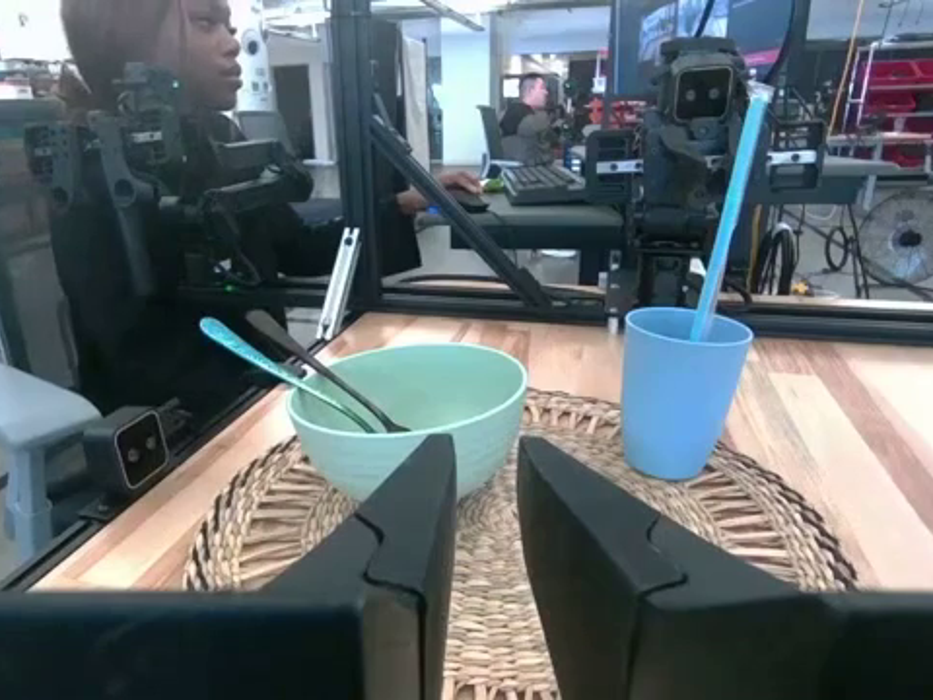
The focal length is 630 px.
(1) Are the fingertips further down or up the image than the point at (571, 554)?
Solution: In the image, the fingertips appear further up.
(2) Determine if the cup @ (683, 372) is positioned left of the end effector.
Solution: No.
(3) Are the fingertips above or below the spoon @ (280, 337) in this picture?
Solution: In the picture, the fingertips are below the spoon @ (280, 337).
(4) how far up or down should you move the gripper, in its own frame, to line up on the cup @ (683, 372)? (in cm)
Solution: The gripper's vertical error to the cup @ (683, 372), expressed in its own frame, is 9.3 centimetres down.
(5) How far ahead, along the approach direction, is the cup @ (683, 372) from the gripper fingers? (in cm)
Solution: Estimated 26.5 centimetres.
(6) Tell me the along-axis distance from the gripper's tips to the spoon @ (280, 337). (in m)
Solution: That'd be 0.336 metres.
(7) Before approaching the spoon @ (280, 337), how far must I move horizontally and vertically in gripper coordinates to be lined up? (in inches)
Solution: It's 4.8 inches to the left and 3.8 inches down in the gripper's frame.
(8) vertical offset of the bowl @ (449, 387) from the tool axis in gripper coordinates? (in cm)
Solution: The up/down offset of the bowl @ (449, 387) from the tool axis, in the end effector's frame, is 12.8 centimetres down.
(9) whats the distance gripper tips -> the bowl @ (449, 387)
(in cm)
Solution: The gap is 34.6 centimetres.
